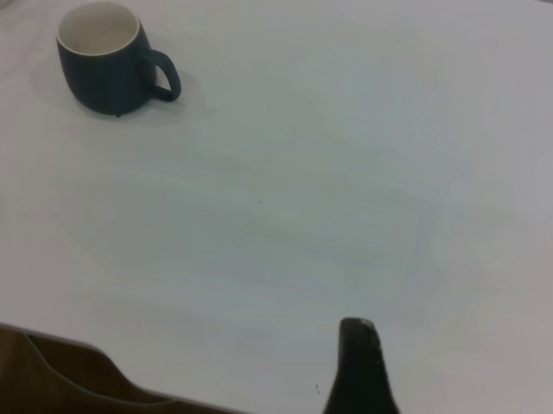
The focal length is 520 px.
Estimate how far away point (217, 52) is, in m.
0.631
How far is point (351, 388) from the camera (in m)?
0.094
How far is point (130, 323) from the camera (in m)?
0.467
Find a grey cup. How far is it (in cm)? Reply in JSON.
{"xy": [104, 74], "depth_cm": 51.6}
